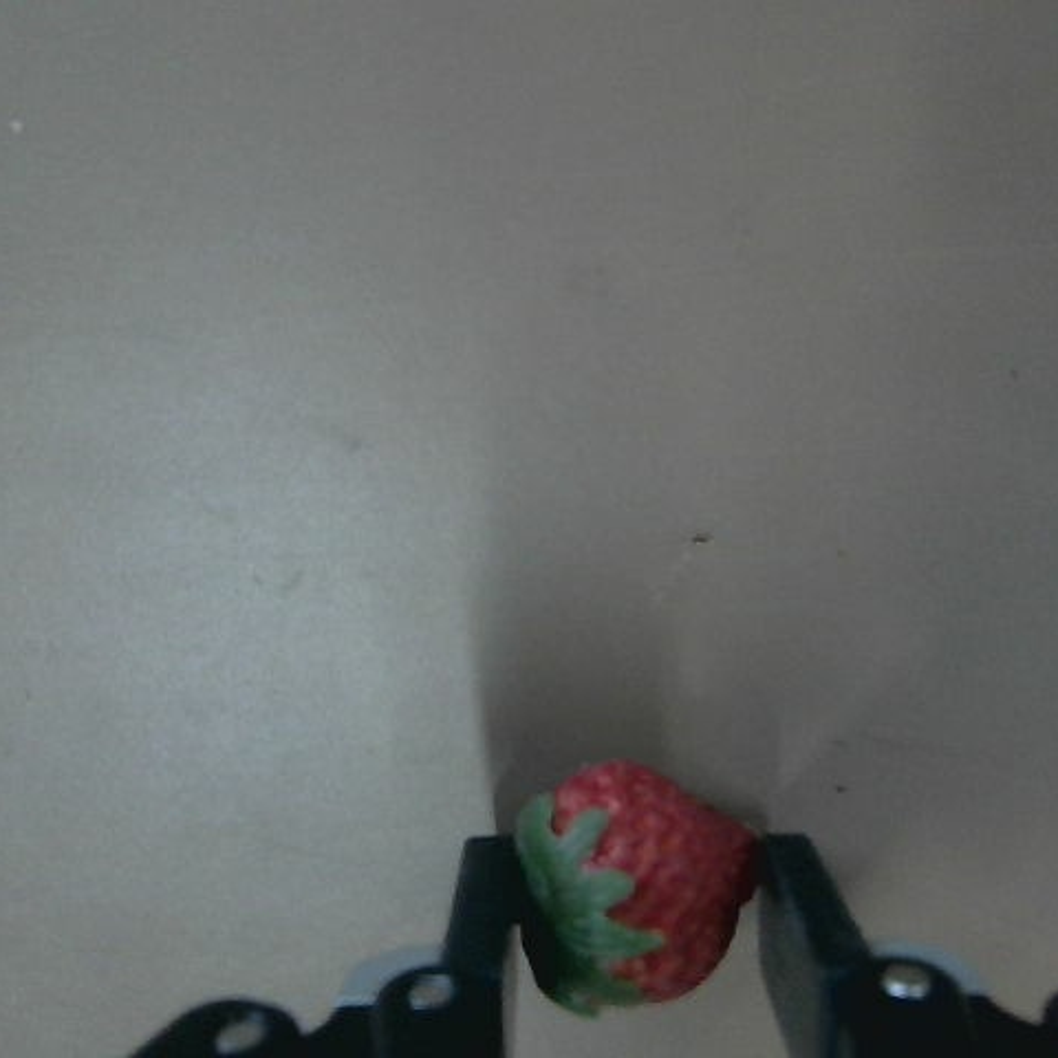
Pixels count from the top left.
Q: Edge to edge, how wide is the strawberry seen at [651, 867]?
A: Looks like 0.032m.
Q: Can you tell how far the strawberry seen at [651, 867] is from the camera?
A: 0.136m.
